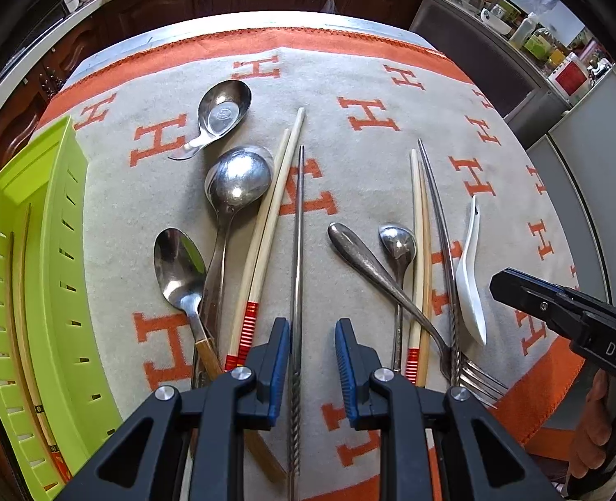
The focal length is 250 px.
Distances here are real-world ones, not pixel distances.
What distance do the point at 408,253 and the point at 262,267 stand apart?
0.291ft

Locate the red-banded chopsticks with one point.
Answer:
(264, 248)

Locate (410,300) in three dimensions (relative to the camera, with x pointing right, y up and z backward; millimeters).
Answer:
(60, -29, -137)

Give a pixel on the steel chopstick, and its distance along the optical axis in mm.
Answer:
(297, 273), 137 mm

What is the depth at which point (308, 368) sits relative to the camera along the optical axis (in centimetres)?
12.1

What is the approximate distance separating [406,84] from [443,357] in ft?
0.916

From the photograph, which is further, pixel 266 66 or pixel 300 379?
pixel 266 66

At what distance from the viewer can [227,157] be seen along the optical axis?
0.145 meters

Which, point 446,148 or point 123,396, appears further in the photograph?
point 446,148

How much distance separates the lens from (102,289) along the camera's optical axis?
0.374ft

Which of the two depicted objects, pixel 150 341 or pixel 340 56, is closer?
pixel 150 341

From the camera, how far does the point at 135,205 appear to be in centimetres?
13.5

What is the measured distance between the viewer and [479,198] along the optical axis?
0.608 ft

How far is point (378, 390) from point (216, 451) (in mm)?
53

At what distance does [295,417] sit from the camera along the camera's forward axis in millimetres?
110

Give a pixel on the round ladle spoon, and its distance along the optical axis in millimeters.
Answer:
(238,182), 137 millimeters

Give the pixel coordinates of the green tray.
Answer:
(59, 273)

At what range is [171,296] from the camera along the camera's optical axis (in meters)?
0.118

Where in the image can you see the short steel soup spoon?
[223,109]

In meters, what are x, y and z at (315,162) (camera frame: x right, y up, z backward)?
(0.005, 0.060, -0.165)

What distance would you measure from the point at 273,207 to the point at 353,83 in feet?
0.561

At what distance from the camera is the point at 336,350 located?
11.5cm
